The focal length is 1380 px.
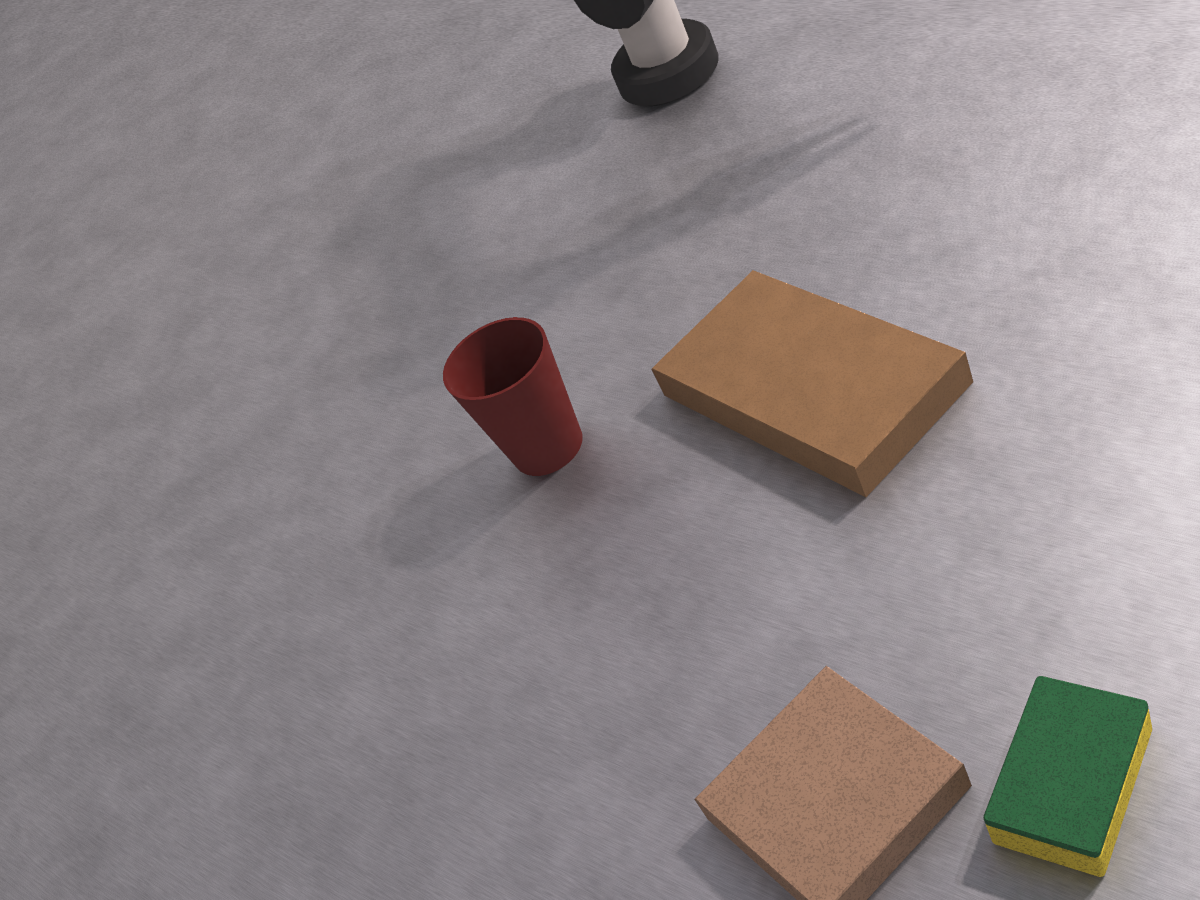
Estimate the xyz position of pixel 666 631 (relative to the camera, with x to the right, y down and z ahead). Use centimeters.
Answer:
(4.8, 13.1, 100.2)

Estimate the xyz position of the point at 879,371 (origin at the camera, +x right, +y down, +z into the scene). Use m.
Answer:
(0.211, -0.059, 1.046)

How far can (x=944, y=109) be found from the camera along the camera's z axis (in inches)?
50.58

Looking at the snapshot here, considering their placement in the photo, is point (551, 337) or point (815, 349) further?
point (551, 337)

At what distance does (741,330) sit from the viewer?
1.134 m

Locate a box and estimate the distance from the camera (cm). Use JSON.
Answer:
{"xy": [814, 379], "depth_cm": 106.6}

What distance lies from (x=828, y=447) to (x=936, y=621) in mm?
158

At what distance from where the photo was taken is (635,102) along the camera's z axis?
58.25 inches

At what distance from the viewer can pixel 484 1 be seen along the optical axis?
179.4 centimetres

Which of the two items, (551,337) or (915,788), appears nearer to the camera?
(915,788)

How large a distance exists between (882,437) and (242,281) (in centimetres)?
83.8

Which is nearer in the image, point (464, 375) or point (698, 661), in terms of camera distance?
point (698, 661)

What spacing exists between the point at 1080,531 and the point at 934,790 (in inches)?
8.79

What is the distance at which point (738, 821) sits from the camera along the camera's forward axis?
0.848m

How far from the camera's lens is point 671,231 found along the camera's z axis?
1317 mm

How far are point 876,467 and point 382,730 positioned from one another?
416 millimetres

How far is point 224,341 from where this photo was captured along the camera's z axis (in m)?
1.484

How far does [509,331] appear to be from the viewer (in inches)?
44.88
